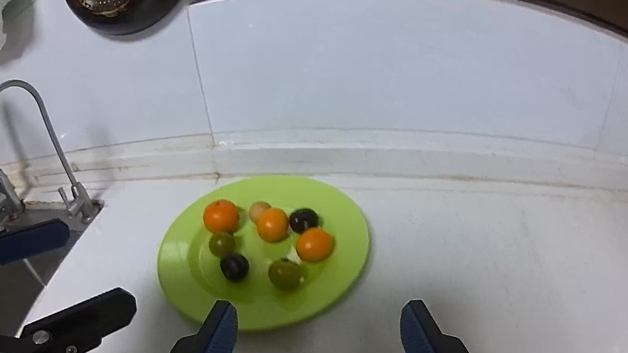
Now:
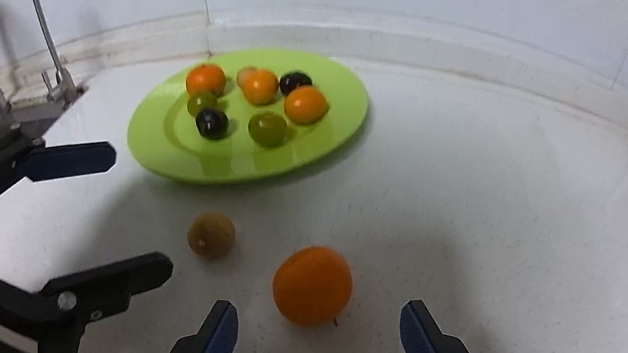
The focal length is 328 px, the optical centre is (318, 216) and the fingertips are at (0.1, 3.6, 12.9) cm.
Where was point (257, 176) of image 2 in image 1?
[283, 324]
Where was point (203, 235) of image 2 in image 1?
out of view
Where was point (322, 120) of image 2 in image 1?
[331, 256]
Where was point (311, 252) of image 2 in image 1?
out of view
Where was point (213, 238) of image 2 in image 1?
out of view
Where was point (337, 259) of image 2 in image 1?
out of view
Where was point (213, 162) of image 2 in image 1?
[238, 300]
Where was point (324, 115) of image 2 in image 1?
[333, 251]
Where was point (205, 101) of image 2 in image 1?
[225, 243]
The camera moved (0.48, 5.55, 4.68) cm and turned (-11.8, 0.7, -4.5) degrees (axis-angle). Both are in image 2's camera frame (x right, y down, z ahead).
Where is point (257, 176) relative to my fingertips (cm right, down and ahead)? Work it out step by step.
Match in image 1: (283, 324)
Lens distortion: too large to triangulate
Depth ~ 21.1 cm
Right of the camera = (x - centre x) * depth / focal length = (257 - 318) * 21.1 / 328 = -3.9 cm
Down from the camera = (y - centre y) * depth / focal length = (176 - 216) * 21.1 / 328 = -2.6 cm
From the fingertips = (right, down, depth) - fingertips = (-3.9, -2.6, 21.1) - (0.1, 3.6, 12.9) = (-4.0, -6.2, 8.2) cm
Would the fingertips close on that exact spot? no
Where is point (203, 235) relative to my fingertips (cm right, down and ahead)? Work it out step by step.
Match in image 1: out of view, so can't triangulate
Depth ~ 17.8 cm
Right of the camera ~ -6.6 cm
Down from the camera ~ 1.0 cm
From the fingertips = (right, down, depth) - fingertips = (-6.6, 1.0, 17.8) - (0.1, 3.6, 12.9) = (-6.7, -2.6, 4.9) cm
Would the fingertips close on that exact spot? no
